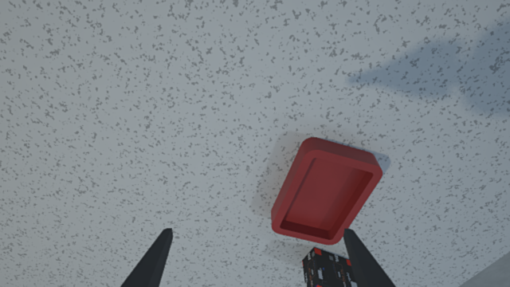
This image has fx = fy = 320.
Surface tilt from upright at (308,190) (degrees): 90
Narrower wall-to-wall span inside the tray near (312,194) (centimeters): 5.3
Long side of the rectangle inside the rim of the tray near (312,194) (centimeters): 8.4
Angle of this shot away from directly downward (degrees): 32
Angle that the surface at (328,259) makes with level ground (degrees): 90
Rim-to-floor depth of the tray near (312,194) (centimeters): 1.2
